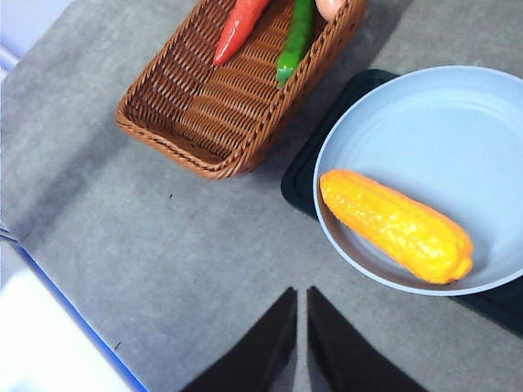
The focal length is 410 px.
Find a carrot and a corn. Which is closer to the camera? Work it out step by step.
Carrot: at (245, 19), depth ≈ 47.4 cm
Corn: at (395, 223), depth ≈ 29.4 cm
Depths: 29.4 < 47.4
Closer to the camera: corn
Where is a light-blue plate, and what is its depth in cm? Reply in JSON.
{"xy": [485, 129], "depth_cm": 34.5}
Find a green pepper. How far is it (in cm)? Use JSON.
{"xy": [297, 32], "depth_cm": 42.8}
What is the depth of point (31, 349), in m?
0.427
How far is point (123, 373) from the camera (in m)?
0.378
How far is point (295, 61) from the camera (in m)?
0.409
